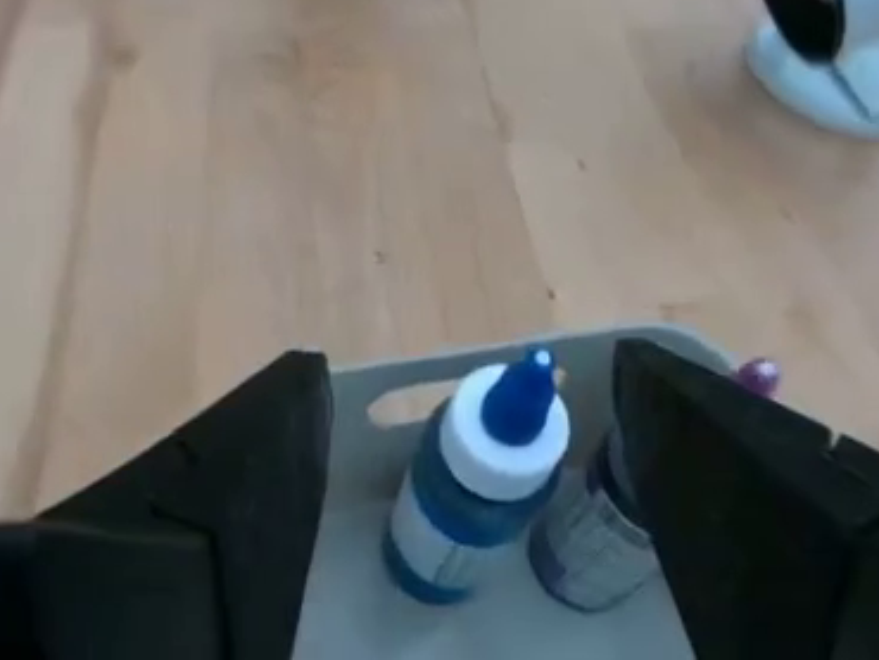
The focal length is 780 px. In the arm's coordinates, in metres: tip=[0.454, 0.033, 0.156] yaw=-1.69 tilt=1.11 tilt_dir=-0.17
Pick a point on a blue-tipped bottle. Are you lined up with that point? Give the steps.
Blue-tipped bottle: at (466, 483)
Where the gripper would land if it went straight down: below the picture
Error right in the picture ≈ 0.011 m
Error up in the picture ≈ 0.016 m
Picture right, in the arm's axes = (cos(yaw), sin(yaw)) = (cos(-1.69), sin(-1.69)) = (-0.119, -0.993)
Picture up, in the arm's axes = (-sin(yaw), cos(yaw)) = (0.993, -0.119)
Move = error right × picture right + error up × picture up = 0.011 × (-0.119, -0.993) + 0.016 × (0.993, -0.119) = (0.015, -0.013) m
Goal = tip + move = (0.454, 0.033) + (0.015, -0.013) = (0.469, 0.020) m
Distance to move = √(0.015² + (-0.013)²) = 0.01985 m
Lined up (within 0.02 m)? 0.01985 < 0.02, so yes
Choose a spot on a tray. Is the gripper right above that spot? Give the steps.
Tray: at (371, 392)
Where the gripper would land if it went straight down: below the picture
Error right in the picture ≈ -0.010 m
Error up in the picture ≈ 0.046 m
Picture right, in the arm's axes = (cos(yaw), sin(yaw)) = (cos(-1.69), sin(-1.69)) = (-0.119, -0.993)
Picture up, in the arm's axes = (-sin(yaw), cos(yaw)) = (0.993, -0.119)
Move = error right × picture right + error up × picture up = -0.010 × (-0.119, -0.993) + 0.046 × (0.993, -0.119) = (0.047, 0.004) m
Goal = tip + move = (0.454, 0.033) + (0.047, 0.004) = (0.501, 0.037) m
Distance to move = √(0.047² + 0.004²) = 0.047 m
Lined up (within 0.02 m)? 0.047 ≥ 0.02, so no
